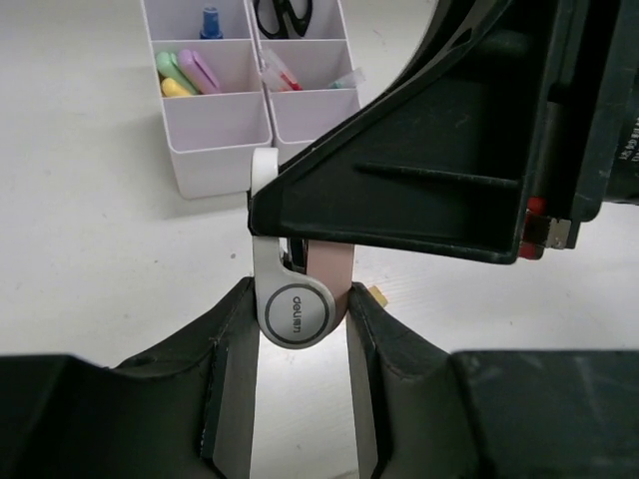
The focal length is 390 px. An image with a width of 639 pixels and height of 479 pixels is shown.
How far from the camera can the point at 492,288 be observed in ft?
1.35

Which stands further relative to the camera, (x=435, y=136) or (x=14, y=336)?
(x=14, y=336)

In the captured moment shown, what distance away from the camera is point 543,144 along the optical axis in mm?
117

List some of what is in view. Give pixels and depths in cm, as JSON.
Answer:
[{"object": "pink grey-ended stapler", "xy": [297, 312], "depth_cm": 12.7}]

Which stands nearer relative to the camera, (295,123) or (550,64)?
(550,64)

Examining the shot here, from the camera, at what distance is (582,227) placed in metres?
0.49

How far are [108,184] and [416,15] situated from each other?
603 millimetres

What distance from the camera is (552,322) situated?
40.3 centimetres

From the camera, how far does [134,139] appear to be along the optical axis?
0.43 metres

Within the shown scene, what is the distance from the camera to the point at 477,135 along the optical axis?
0.12m

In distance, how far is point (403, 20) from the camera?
2.222 ft

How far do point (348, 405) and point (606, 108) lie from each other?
28.2 cm

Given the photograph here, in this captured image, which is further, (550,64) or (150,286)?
(150,286)

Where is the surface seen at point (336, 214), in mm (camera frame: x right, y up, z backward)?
(4, 9, -118)

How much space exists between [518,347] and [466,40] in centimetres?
35.2

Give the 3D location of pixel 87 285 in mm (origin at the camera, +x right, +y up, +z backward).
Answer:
(-204, -35, -336)

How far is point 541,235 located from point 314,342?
3.11 inches

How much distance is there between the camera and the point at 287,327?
0.419ft
